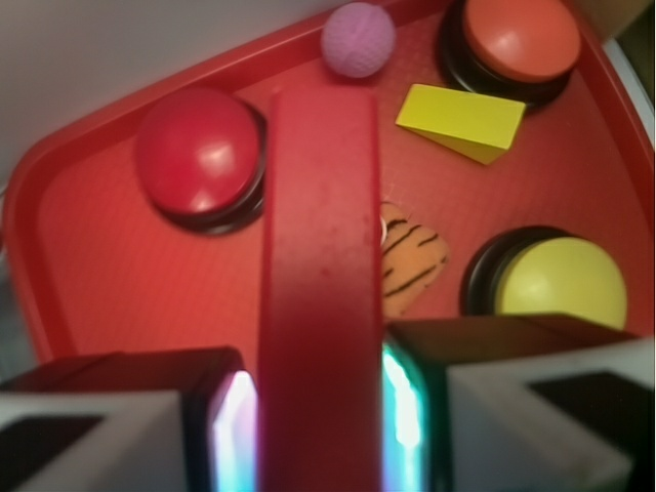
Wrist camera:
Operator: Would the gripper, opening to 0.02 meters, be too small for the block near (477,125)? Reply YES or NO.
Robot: YES
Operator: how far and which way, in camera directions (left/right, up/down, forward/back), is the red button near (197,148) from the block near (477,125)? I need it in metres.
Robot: 0.152 to the left, then 0.014 down, then 0.003 back
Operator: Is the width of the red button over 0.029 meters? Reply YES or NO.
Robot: YES
